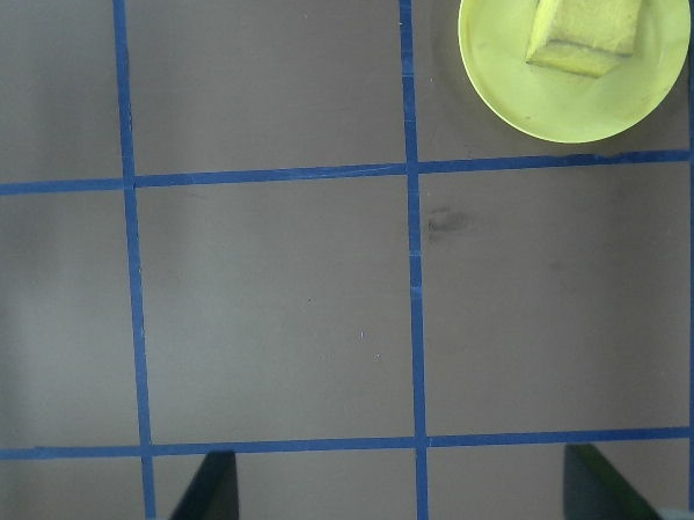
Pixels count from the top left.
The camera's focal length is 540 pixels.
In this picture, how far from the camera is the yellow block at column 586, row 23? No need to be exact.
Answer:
about 38cm
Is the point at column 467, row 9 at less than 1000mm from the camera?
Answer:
yes
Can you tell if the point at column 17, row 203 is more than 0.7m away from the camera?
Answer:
no
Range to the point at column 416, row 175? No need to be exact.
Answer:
about 45cm
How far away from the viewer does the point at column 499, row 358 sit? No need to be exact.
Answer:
about 46cm
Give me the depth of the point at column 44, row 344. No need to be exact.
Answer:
about 48cm
